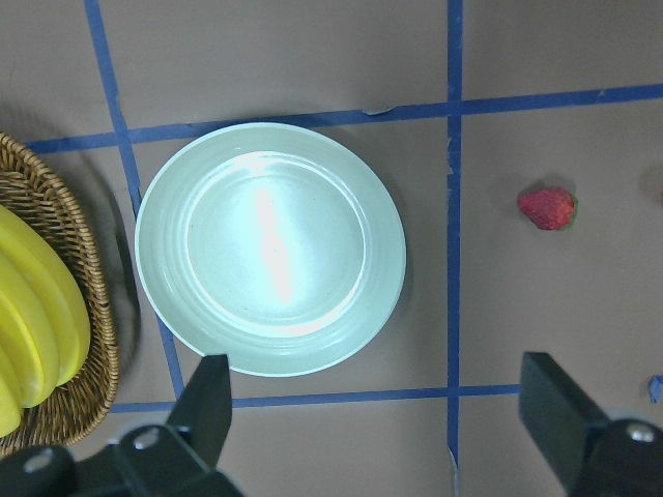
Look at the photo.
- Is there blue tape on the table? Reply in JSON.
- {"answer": "yes"}
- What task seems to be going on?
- picking and placing fruit
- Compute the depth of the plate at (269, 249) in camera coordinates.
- 36.8 cm
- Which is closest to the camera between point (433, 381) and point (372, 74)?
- point (372, 74)
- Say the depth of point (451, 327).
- 39.5 cm
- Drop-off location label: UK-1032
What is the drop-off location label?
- UK-1032
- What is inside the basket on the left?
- yellow bananas
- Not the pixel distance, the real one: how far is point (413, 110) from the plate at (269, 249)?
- 14.6 cm
